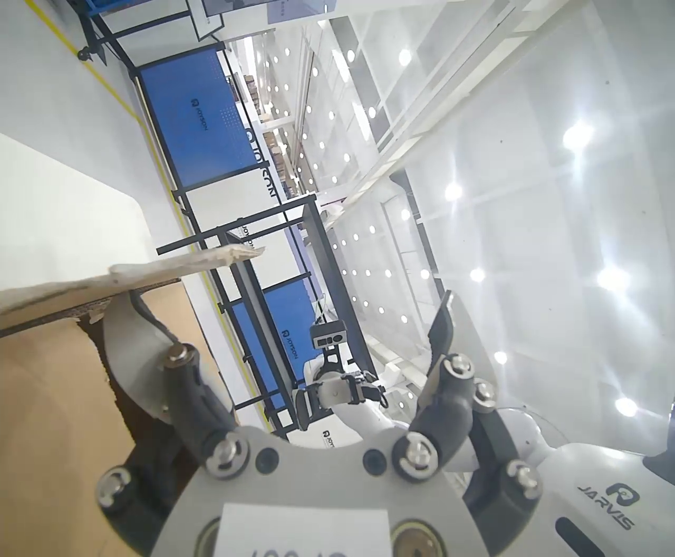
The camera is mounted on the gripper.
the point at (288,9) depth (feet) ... 9
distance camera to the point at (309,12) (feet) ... 9
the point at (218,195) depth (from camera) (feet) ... 10
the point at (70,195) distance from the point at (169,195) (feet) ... 9
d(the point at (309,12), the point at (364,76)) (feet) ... 9
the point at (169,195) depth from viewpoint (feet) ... 9
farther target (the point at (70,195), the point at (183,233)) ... point at (183,233)
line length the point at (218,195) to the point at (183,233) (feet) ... 2
